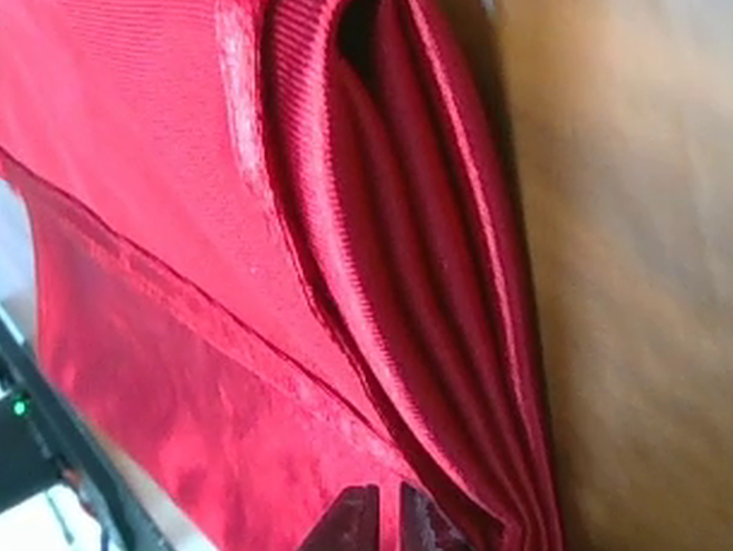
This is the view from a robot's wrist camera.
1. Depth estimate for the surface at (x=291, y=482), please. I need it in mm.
189
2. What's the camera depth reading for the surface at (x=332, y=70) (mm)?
94
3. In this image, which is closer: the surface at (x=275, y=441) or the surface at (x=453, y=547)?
surface at (x=453, y=547)
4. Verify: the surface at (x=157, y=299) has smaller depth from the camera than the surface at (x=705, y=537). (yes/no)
no
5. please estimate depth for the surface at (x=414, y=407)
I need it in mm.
104
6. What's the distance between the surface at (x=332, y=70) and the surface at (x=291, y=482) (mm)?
113
